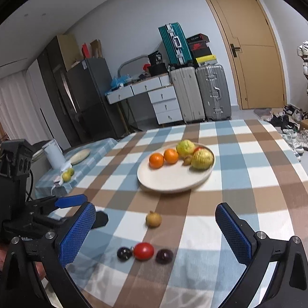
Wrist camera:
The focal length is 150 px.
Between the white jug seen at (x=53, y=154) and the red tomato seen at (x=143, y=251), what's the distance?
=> Roughly 1164 mm
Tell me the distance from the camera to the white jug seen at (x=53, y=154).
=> Roughly 995 mm
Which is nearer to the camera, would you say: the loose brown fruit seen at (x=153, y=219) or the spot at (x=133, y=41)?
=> The loose brown fruit seen at (x=153, y=219)
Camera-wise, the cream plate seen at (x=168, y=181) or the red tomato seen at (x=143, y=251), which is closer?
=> The red tomato
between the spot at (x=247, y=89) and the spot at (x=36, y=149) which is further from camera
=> The spot at (x=247, y=89)
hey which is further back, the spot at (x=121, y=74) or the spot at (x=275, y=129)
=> The spot at (x=121, y=74)
